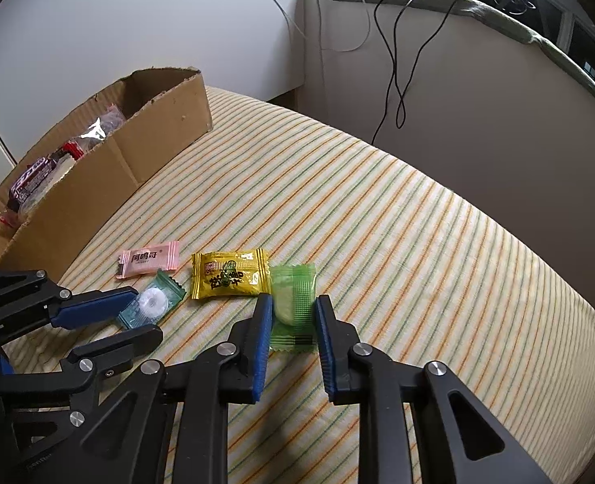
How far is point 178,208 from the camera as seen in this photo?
0.17 m

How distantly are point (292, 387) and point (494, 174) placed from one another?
50.8 centimetres

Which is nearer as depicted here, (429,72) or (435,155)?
(429,72)

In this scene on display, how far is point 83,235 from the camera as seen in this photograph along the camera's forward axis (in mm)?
141

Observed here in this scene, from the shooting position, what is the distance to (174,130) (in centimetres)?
18.0

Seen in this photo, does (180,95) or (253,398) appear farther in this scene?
(180,95)

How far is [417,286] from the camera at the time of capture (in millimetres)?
134

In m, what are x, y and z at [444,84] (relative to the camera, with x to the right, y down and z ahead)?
(0.269, -0.282, 0.326)

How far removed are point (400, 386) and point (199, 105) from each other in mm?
242

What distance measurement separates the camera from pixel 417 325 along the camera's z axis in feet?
0.40

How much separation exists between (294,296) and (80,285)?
0.16 metres

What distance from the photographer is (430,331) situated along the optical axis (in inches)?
4.71

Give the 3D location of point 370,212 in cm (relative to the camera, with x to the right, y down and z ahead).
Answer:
(4.9, -2.0, 16.2)

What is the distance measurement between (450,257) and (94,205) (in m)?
0.26

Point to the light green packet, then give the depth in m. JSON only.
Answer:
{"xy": [293, 307], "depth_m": 0.120}

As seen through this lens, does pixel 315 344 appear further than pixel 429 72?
No

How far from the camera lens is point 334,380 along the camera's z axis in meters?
0.07

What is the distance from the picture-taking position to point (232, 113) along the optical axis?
23.4cm
